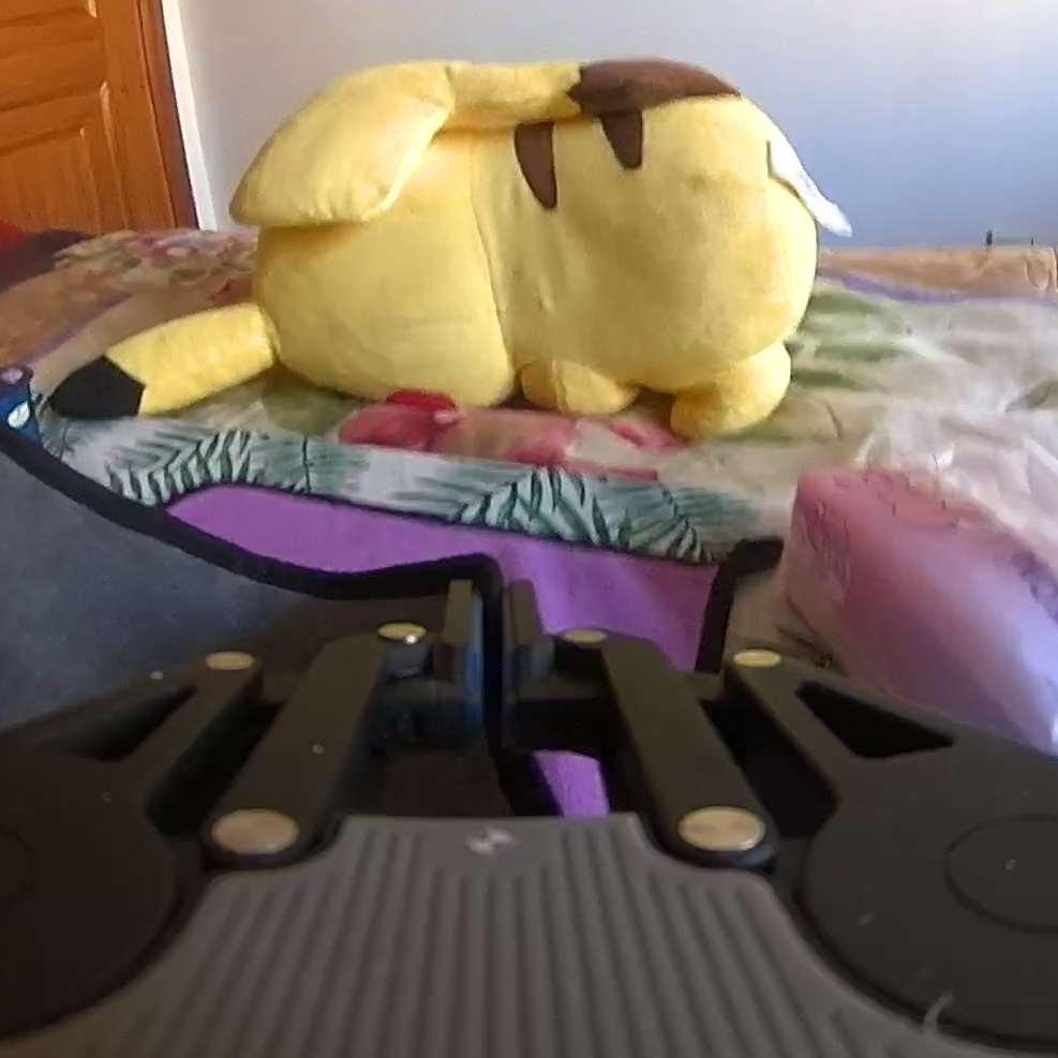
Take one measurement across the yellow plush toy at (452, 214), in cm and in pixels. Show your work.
Physical size ≈ 21.6 cm
Edge pixels: (447, 396), (458, 63)
Apparent size = √((458 − 447)² + (396 − 63)²) = 333 px
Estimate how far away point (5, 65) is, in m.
1.241
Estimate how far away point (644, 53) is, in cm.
133.5
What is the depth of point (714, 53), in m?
1.287
